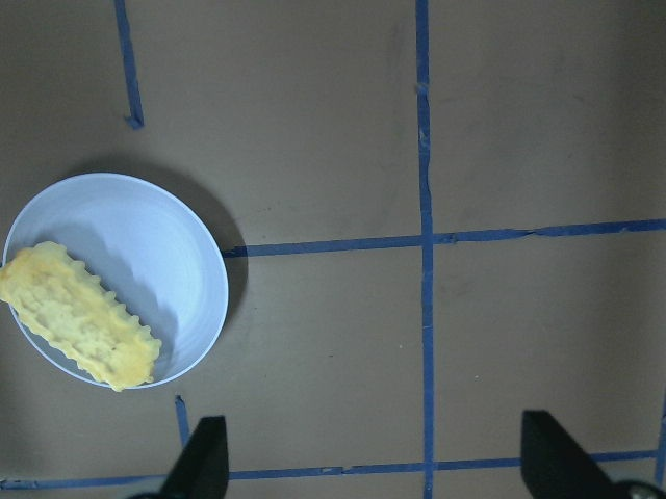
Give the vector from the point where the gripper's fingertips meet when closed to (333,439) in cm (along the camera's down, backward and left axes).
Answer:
(13.1, -32.5, 1.3)

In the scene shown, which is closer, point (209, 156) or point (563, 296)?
point (209, 156)

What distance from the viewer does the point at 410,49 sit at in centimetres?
39.0

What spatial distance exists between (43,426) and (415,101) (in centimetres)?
47.7

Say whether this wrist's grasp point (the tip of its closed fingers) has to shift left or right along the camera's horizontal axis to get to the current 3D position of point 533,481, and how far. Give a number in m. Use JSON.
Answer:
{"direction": "right", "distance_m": 0.044}

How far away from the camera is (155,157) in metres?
0.416

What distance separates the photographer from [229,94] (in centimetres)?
40.1

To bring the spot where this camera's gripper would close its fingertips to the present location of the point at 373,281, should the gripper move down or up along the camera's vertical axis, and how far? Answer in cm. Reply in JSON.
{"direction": "up", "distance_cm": 3.0}

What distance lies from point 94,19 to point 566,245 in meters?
0.443

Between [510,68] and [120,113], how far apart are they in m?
0.326

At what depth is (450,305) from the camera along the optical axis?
448mm

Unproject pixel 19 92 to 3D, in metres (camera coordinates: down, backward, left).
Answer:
(-0.134, -0.403, 0.264)

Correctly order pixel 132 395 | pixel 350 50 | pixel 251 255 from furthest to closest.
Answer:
pixel 132 395, pixel 251 255, pixel 350 50

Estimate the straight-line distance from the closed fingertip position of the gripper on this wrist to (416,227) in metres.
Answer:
0.286

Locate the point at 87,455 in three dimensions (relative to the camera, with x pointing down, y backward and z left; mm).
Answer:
(210, -492, 252)

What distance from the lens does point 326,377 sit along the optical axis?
46.7cm

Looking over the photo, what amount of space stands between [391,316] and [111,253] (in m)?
0.261

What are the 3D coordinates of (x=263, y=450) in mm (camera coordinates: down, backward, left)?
(202, -489, 71)

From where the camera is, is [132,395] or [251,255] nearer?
[251,255]

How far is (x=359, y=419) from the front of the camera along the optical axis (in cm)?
47.9

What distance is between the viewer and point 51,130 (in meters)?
0.411

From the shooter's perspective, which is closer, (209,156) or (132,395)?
(209,156)

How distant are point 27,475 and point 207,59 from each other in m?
0.458

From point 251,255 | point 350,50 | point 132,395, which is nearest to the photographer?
point 350,50

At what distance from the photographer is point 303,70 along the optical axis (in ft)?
1.297

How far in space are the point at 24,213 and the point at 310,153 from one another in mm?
245

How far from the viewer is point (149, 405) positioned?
18.80 inches
